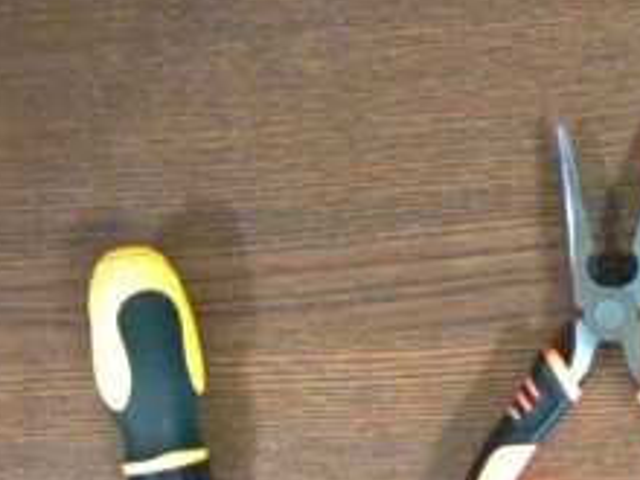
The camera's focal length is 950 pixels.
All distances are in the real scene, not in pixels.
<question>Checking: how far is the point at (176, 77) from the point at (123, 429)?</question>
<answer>Around 11.6 cm</answer>
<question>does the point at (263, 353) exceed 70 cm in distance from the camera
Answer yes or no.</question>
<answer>No</answer>
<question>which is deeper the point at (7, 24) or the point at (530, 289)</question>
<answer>The point at (7, 24)</answer>
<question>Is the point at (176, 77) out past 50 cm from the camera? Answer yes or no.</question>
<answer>No</answer>
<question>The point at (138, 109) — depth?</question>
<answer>Around 33.5 cm</answer>
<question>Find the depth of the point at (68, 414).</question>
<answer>Around 32.7 cm</answer>
